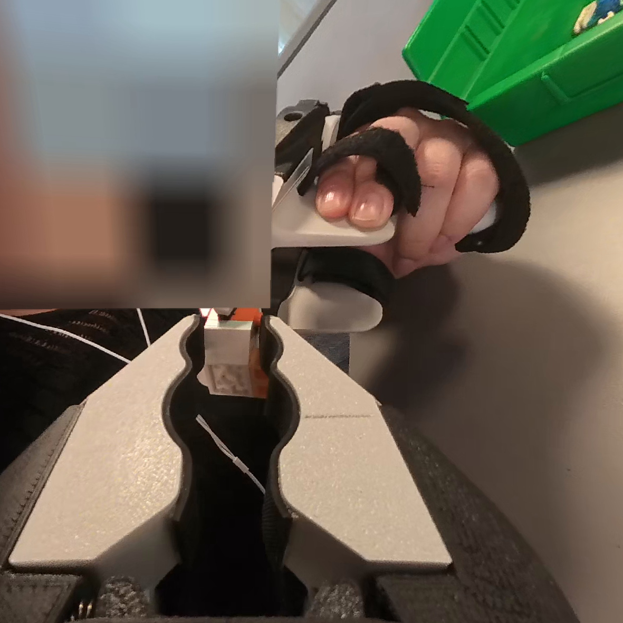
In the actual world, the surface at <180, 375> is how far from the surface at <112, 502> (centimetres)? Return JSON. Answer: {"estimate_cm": 3.8}
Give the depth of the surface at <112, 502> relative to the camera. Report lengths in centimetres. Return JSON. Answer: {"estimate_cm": 6.4}
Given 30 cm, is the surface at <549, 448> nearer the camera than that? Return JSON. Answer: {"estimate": true}
